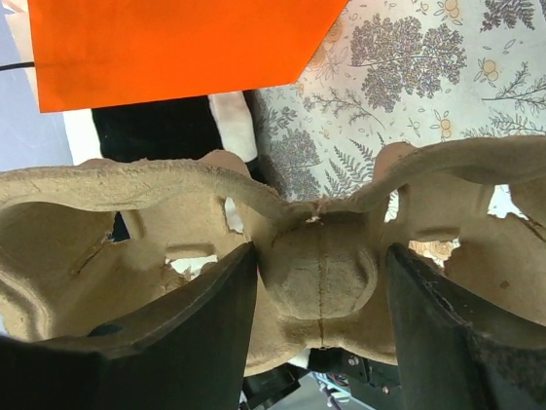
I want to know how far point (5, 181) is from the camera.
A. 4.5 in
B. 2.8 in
A
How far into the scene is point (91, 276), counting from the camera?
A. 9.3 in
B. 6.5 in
B
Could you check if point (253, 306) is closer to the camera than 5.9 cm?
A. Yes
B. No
B
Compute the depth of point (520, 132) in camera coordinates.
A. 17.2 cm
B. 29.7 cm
B
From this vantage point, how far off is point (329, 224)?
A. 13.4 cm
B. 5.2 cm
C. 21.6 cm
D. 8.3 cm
A
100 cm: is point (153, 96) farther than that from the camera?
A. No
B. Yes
A
